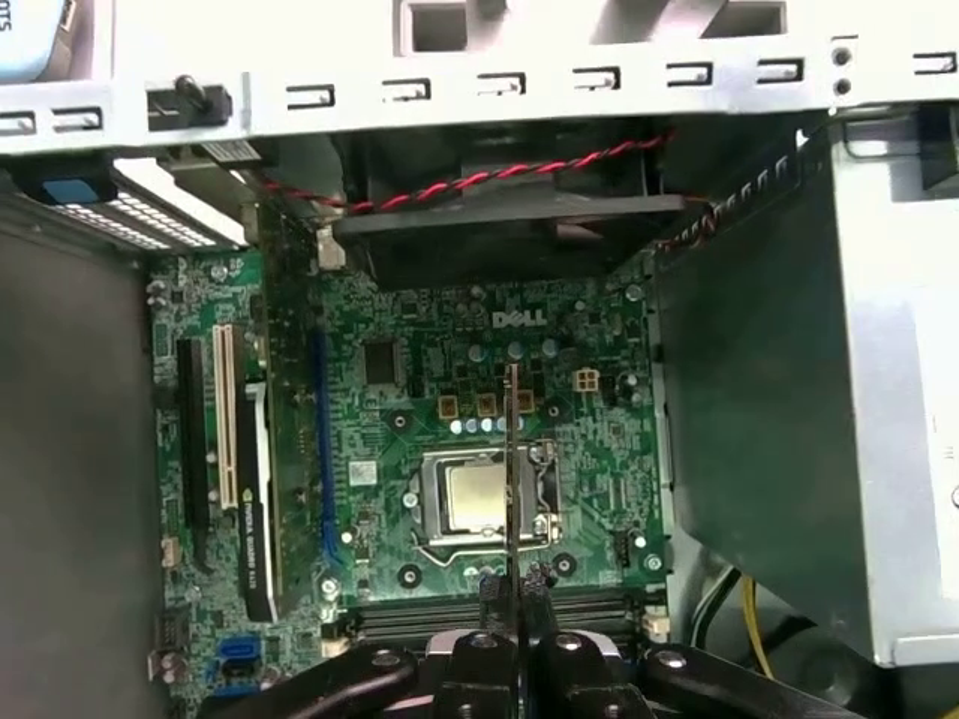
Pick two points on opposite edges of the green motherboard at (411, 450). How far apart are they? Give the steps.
True size ≈ 24.3 cm
Opposite edges: (159, 470), (653, 431)
Size in pixels = √((653 - 159)² + (470 - 431)²) = 496 px
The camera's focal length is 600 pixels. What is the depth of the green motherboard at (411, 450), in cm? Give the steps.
Distance = focal length × true size / size in pixels = 600 × 24.3 / 496 = 29.4 cm
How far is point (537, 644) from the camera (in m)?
0.111
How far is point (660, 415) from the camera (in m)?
0.300
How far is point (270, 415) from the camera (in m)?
0.219
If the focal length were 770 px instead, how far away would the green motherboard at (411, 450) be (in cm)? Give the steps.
Distance = focal length × true size / size in pixels = 770 × 24.3 / 496 = 37.7 cm
